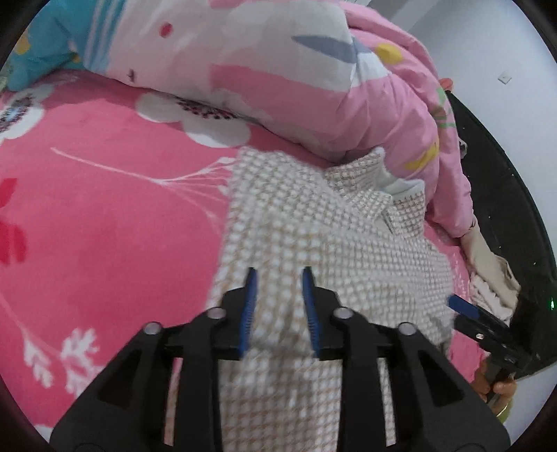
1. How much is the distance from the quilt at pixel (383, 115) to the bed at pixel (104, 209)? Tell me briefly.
Roughly 37.8 centimeters.
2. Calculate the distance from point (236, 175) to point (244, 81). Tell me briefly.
It's about 12.8 centimeters.
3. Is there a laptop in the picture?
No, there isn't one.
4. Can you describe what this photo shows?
A dark gripper reaches toward a pale patterned cloth on a pink floral bedspread, with bunched floral bedding behind it and another gripper and part of a hand at the right.
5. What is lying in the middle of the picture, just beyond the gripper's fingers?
It is a rumpled off-white piece of fabric with a pale pattern on it.
